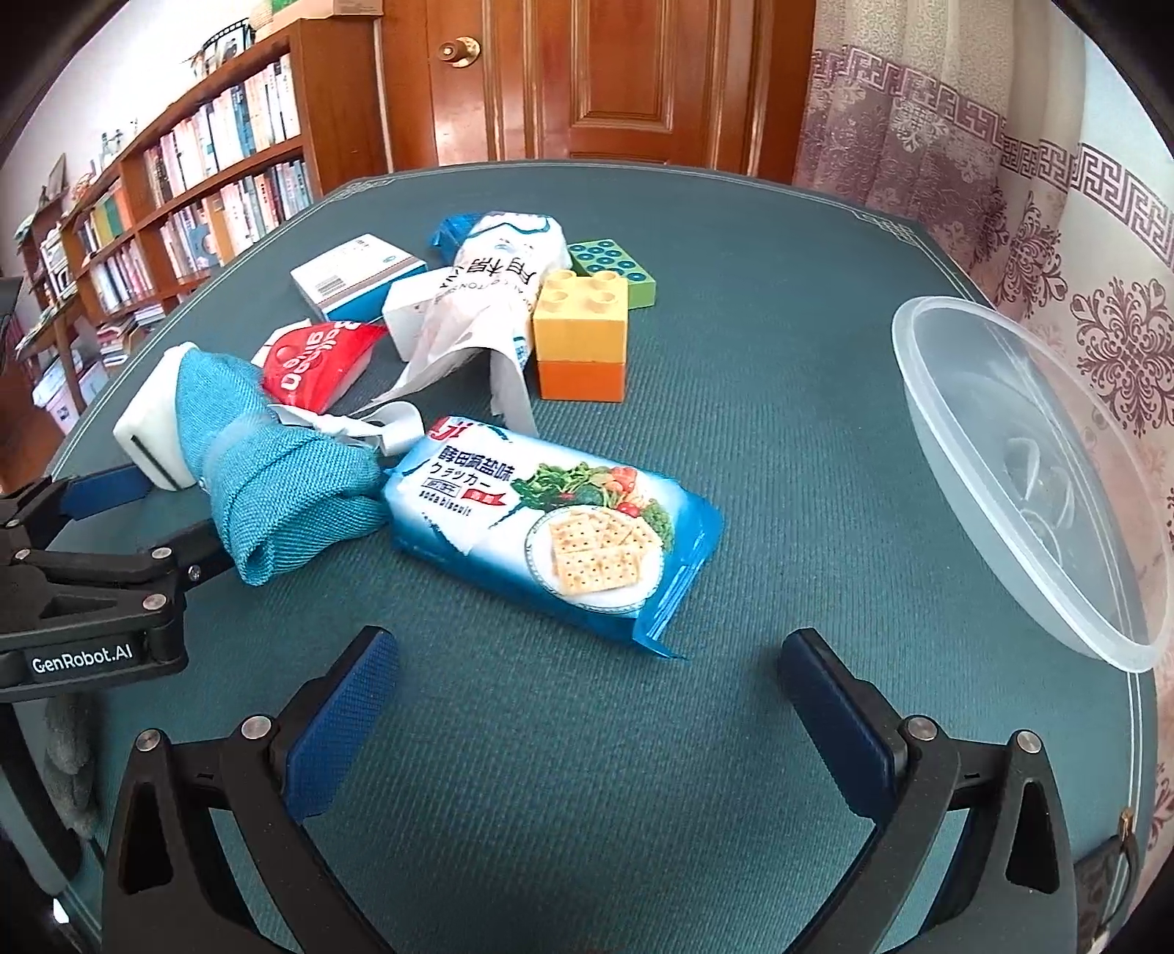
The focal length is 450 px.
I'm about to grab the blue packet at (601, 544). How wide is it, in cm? 4.4 centimeters
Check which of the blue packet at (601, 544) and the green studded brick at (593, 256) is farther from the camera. The green studded brick
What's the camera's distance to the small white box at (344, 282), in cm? 20.8 centimeters
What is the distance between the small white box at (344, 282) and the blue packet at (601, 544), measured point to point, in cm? 21.7 centimeters
